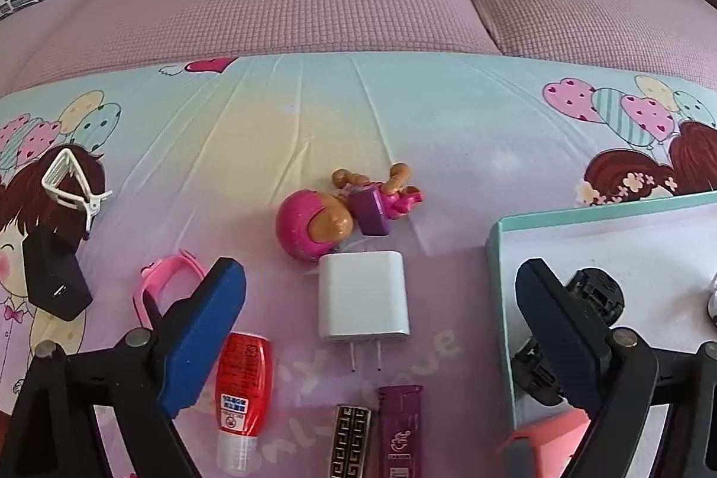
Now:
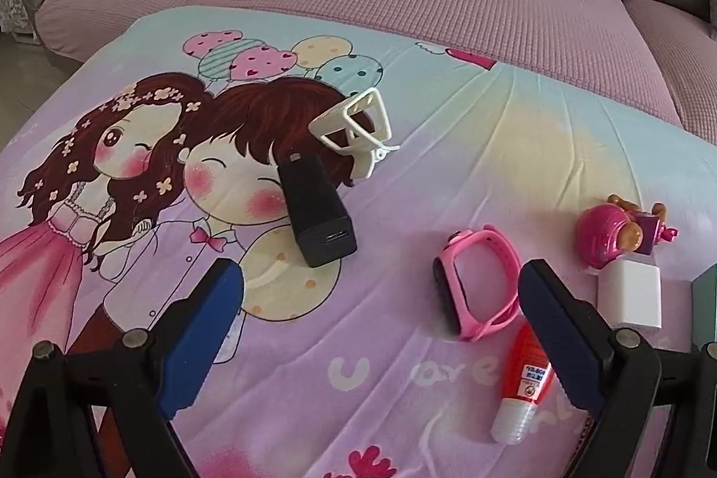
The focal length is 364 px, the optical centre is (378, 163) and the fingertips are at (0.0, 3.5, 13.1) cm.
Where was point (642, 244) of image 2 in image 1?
[358, 227]
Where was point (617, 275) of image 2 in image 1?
[327, 274]
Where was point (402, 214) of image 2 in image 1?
[121, 255]
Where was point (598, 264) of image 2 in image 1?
[312, 263]
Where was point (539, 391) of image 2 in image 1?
[244, 421]
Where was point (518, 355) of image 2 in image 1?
[218, 384]
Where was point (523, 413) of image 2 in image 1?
[238, 445]
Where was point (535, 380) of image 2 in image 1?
[233, 410]
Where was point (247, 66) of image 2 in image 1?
[28, 148]
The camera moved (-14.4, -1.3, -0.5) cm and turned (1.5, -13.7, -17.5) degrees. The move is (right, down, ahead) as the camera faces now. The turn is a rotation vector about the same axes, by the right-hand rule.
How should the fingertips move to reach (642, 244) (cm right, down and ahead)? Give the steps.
In image 1: (358, 227)
Lens distortion: too large to triangulate
Depth by eye ≈ 18.8 cm
Right of the camera ≈ 17.3 cm
Down from the camera ≈ 5.3 cm
Offset = (right, down, depth) - fingertips = (17.3, 5.3, 18.8) - (0.0, 3.5, 13.1) = (17.3, 1.8, 5.7) cm
Is that point where the fingertips would close? no
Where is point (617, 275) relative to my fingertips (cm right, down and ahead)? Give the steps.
In image 1: (327, 274)
Lens distortion: too large to triangulate
Depth by eye ≈ 17.5 cm
Right of the camera ≈ 14.3 cm
Down from the camera ≈ 6.7 cm
Offset = (right, down, depth) - fingertips = (14.3, 6.7, 17.5) - (0.0, 3.5, 13.1) = (14.3, 3.2, 4.4) cm
Is that point where the fingertips would close? no
